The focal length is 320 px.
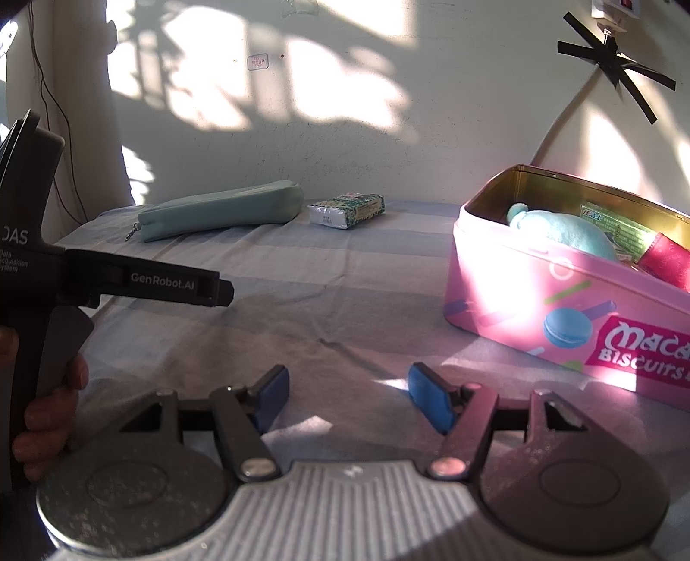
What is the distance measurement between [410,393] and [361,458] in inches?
1.54

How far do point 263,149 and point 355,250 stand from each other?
10.55 inches

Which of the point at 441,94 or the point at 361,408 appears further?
the point at 441,94

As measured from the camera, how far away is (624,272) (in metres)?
0.113

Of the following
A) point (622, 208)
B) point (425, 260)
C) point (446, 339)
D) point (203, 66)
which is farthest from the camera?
point (203, 66)

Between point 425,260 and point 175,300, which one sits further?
point 425,260

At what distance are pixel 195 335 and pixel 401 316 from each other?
13.7 centimetres

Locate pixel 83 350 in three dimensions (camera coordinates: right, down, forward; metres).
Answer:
(-0.208, 0.041, 0.179)

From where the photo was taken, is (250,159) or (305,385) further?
(250,159)

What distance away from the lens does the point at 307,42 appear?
32.6 centimetres

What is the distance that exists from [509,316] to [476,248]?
0.142ft

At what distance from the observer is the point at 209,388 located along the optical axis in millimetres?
158

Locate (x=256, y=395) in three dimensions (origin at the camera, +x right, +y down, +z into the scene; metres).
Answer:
(-0.032, 0.032, 0.098)

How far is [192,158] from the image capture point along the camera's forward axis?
0.455 metres

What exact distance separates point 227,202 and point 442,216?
251mm

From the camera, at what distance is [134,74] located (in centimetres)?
36.4

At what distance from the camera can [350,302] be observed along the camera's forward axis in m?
0.219

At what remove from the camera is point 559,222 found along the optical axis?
0.482 ft

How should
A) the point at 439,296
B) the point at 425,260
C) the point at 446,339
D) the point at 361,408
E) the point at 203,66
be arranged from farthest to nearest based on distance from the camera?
the point at 203,66 > the point at 425,260 > the point at 439,296 > the point at 446,339 > the point at 361,408

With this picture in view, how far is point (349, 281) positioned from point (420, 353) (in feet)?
0.293

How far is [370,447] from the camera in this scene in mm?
129

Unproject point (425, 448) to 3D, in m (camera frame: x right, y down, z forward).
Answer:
(0.031, 0.066, 0.127)

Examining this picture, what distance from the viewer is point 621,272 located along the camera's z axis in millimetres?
114
